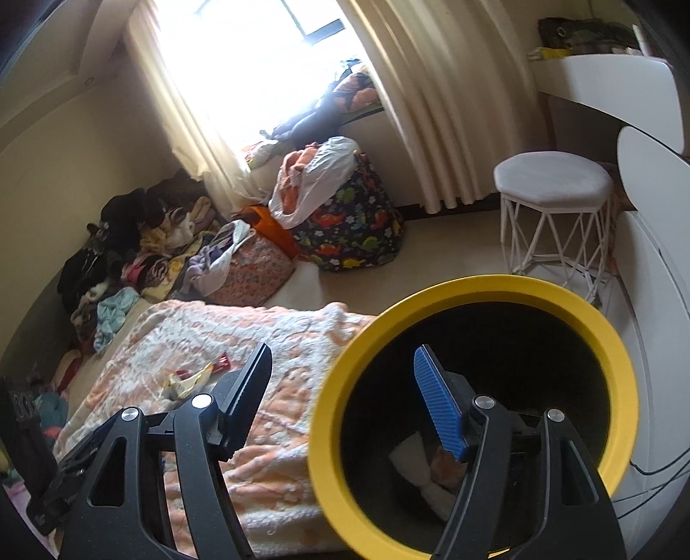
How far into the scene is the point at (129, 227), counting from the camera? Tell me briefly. 129 centimetres from the camera.
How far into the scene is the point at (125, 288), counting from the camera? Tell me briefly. 120 centimetres from the camera.
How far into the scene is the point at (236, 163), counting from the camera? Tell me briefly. 150 centimetres from the camera.
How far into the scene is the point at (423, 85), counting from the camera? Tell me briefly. 80 centimetres from the camera.
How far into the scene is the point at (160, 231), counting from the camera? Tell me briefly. 140 centimetres from the camera.
